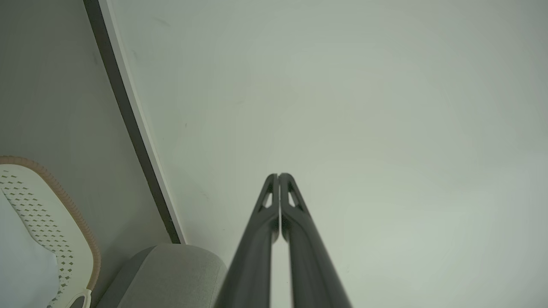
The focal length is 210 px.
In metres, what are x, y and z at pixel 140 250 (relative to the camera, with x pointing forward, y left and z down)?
(0.732, 0.477, 0.312)

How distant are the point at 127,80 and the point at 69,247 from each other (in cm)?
44.6

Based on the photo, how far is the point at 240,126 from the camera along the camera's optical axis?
0.656 m

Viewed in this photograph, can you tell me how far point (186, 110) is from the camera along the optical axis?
633 mm

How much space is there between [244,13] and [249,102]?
0.721 ft

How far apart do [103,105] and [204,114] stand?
0.897 feet

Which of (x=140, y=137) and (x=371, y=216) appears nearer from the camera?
(x=140, y=137)

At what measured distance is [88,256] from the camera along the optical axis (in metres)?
0.395

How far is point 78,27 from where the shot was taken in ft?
1.586

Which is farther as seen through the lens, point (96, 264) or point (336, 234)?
point (336, 234)

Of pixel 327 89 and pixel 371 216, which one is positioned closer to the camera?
pixel 327 89

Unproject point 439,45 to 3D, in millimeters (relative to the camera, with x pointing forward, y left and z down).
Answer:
(527, -430, -309)

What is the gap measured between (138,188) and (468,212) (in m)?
1.250

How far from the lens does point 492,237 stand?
0.854 meters

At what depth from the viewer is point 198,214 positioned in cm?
85.6

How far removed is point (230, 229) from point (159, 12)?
77.3 cm

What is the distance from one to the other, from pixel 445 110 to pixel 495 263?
894 mm

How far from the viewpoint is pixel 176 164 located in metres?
0.734

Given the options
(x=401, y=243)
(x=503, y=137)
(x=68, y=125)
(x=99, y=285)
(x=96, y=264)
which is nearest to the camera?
(x=96, y=264)

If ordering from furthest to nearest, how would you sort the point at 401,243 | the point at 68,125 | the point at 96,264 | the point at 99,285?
the point at 401,243 → the point at 99,285 → the point at 68,125 → the point at 96,264

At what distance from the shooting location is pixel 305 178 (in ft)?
2.460

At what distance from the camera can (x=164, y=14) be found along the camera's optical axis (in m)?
0.508

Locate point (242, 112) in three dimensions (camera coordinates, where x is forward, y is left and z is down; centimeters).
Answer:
(63.3, 9.6, -15.4)
